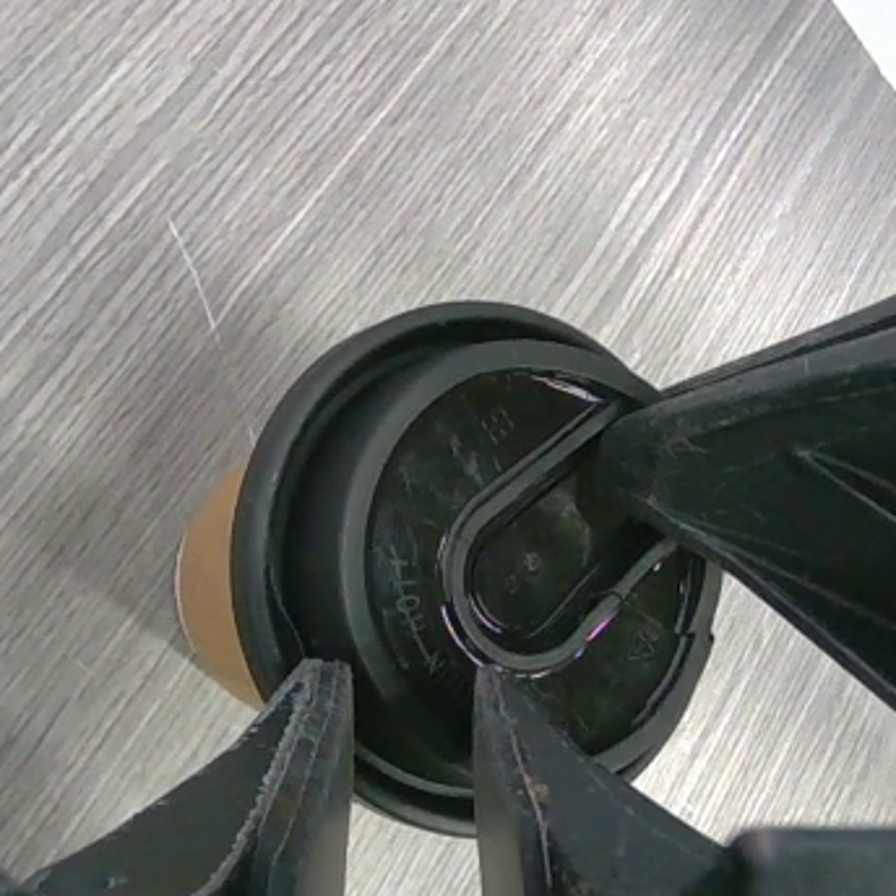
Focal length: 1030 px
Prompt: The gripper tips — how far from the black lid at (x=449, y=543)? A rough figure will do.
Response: 2 cm

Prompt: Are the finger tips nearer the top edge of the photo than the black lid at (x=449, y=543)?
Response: no

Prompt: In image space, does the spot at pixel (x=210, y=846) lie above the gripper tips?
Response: no

